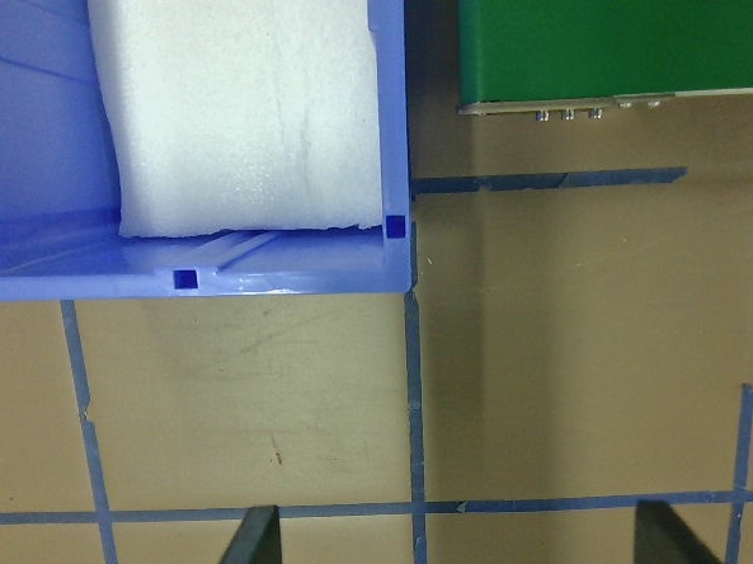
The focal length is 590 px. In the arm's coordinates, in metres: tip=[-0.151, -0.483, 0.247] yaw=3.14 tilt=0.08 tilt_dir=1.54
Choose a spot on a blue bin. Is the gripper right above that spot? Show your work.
Blue bin: at (61, 248)
Where the gripper would land: (428, 320)
Gap right in the image ≈ -0.197 m
Gap up in the image ≈ 0.064 m
Image right, in the arm's axes = (cos(yaw), sin(yaw)) = (cos(3.14), sin(3.14)) = (-1.000, 0.002)
Image up, in the arm's axes = (-sin(yaw), cos(yaw)) = (-0.002, -1.000)
Move = gap right * image right + gap up * image up = -0.197 * (-1.000, 0.002) + 0.064 * (-0.002, -1.000) = (0.197, -0.064) m
Target = tip + move = (-0.151, -0.483) + (0.197, -0.064) = (0.046, -0.547) m
Length of the move = sqrt(0.197^2 + (-0.064)^2) = 0.207 m
Lined up (within 0.02 m)? 0.207 >= 0.02, so no
